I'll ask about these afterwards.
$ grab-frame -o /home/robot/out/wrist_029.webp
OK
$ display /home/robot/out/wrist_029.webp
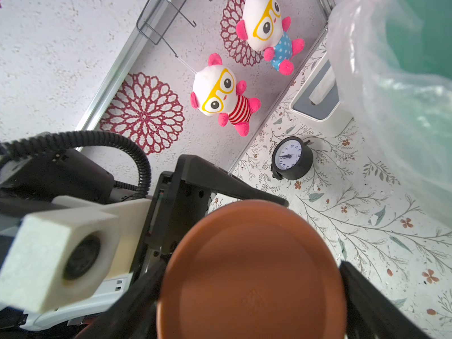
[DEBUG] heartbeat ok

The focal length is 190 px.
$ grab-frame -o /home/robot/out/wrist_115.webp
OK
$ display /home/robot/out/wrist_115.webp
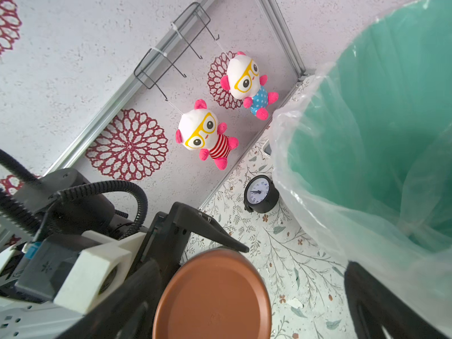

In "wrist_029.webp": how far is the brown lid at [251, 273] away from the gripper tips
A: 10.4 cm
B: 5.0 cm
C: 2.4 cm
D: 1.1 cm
C
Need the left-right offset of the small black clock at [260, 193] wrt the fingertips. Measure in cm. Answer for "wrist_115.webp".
1.7 cm right
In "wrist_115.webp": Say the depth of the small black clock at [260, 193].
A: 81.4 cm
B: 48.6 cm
B
